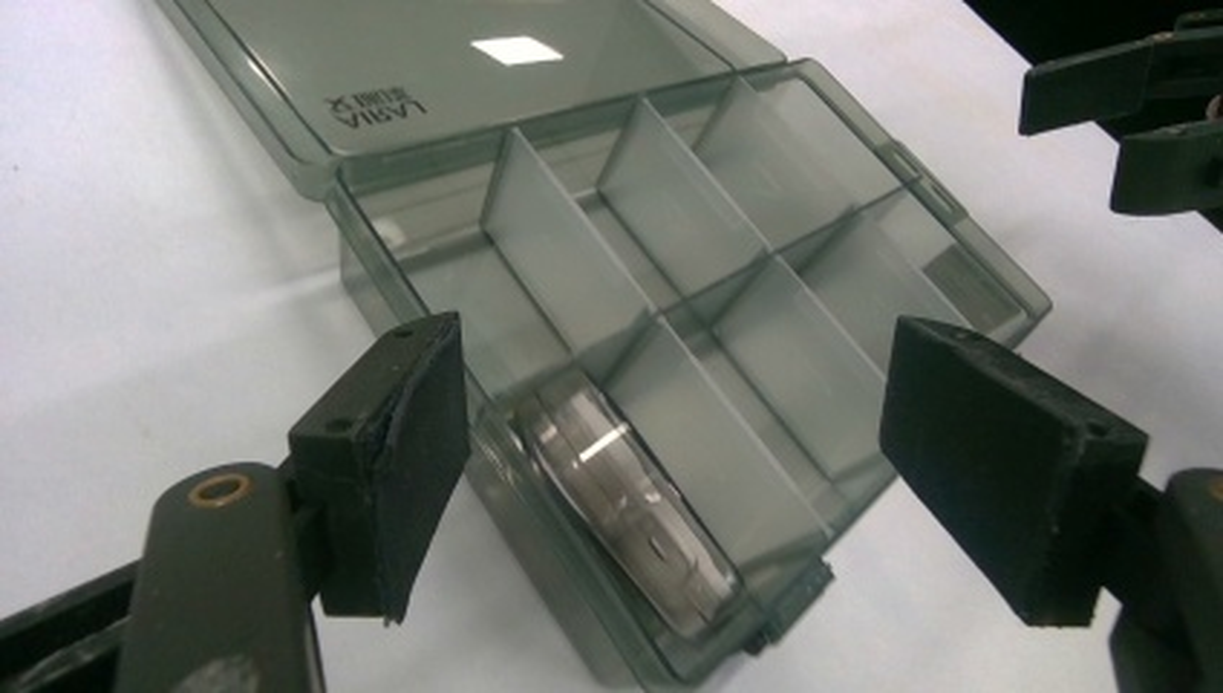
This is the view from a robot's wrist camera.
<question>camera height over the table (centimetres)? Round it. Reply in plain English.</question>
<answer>The camera is at 15 centimetres.</answer>
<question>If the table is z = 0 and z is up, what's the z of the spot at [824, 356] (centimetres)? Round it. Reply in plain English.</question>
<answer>It's 3 centimetres up.</answer>
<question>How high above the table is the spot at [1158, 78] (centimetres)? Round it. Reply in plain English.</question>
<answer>It's 9 centimetres up.</answer>
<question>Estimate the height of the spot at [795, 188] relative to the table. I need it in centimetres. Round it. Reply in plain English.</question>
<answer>Its height is 3 centimetres.</answer>
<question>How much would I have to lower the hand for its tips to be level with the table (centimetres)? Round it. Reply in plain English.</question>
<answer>I'd estimate 6 centimetres.</answer>
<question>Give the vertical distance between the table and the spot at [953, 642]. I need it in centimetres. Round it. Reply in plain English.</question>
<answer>Its height is 0 centimetres.</answer>
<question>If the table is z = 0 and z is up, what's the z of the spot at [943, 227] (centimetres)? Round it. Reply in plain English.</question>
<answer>Its height is 3 centimetres.</answer>
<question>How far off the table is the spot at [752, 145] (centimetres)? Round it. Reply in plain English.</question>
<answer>Its height is 3 centimetres.</answer>
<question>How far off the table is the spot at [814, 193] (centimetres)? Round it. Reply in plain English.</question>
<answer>It's 3 centimetres up.</answer>
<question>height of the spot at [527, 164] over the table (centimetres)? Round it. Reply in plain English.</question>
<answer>Its height is 4 centimetres.</answer>
